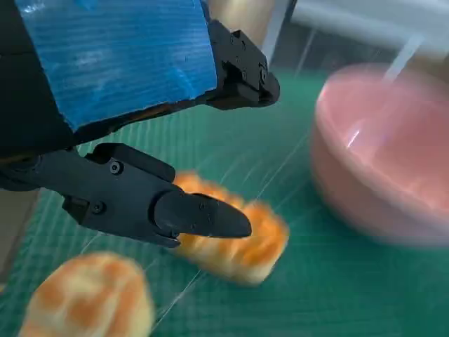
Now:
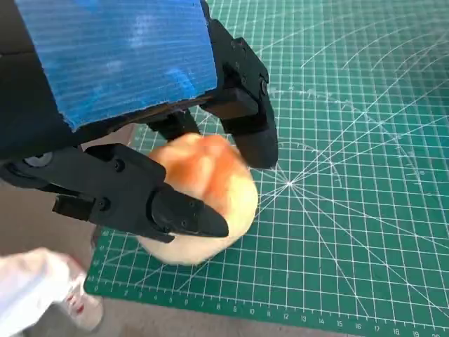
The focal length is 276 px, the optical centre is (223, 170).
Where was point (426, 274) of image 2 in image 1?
out of view
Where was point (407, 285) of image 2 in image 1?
out of view
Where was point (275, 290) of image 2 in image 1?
out of view
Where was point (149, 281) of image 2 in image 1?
out of view
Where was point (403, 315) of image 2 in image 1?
out of view
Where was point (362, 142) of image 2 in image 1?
hidden
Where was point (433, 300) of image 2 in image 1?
out of view
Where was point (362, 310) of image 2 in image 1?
out of view
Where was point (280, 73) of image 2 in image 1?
hidden
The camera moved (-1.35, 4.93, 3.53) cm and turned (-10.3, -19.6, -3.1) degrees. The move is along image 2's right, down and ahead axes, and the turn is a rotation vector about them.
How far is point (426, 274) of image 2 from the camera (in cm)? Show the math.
In image 1: out of view, so can't triangulate
Depth ≈ 15.7 cm
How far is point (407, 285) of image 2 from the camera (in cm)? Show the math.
In image 1: out of view, so can't triangulate
Depth ≈ 15.6 cm
